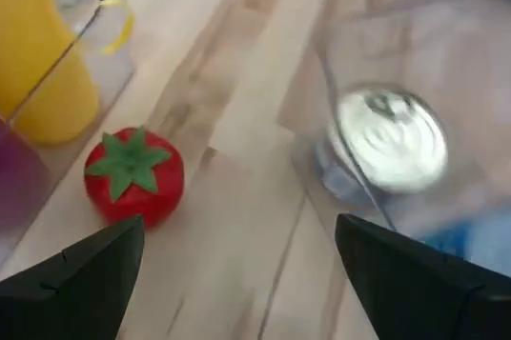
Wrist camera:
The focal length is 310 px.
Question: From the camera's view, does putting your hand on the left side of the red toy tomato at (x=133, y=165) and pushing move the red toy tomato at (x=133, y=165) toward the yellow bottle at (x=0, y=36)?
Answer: No

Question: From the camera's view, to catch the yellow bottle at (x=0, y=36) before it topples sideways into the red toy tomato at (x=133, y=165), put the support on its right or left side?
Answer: Right

